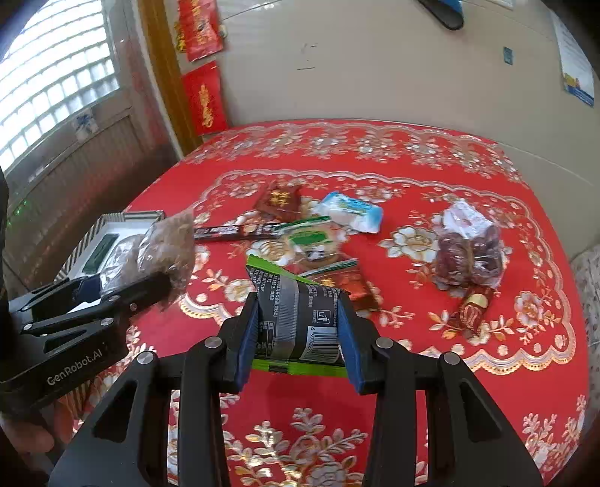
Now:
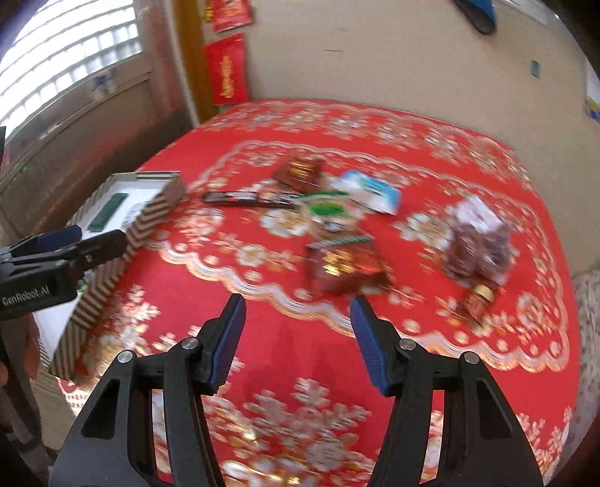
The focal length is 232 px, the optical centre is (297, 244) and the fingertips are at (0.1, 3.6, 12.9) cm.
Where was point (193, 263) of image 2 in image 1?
[185, 302]
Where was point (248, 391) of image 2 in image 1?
[247, 423]
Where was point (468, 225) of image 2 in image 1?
[453, 234]
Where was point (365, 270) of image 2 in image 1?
[351, 295]
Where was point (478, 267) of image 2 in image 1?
[469, 274]
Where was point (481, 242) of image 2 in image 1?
[469, 249]
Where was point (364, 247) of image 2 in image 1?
[349, 272]
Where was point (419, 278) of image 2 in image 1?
[408, 295]
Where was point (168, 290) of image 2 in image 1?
[163, 330]
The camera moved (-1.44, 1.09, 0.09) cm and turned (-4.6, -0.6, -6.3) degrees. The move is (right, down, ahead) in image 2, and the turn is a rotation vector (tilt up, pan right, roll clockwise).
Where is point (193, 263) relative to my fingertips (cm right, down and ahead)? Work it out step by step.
Match in image 1: (185, 302)
Lens distortion: too large to triangulate
Depth: about 22.7 cm
Right of the camera: about -11.0 cm
Down from the camera: about 1.9 cm
Offset = (right, down, depth) - fingertips = (-11.0, 1.9, 22.7) - (0.1, 3.6, 12.9) = (-11.1, -1.7, 9.8) cm
Is that point where the fingertips would close? no
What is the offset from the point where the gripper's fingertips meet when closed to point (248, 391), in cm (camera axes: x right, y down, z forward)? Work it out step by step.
Match in image 1: (247, 423)
Lens distortion: too large to triangulate
Depth: about 14.5 cm
Right of the camera: about -3.7 cm
Down from the camera: about 11.0 cm
Offset = (right, down, depth) - fingertips = (-3.7, 11.0, 14.5) - (0.1, 3.6, 12.9) = (-3.8, 7.4, 1.6) cm
Is that point where the fingertips would close? no
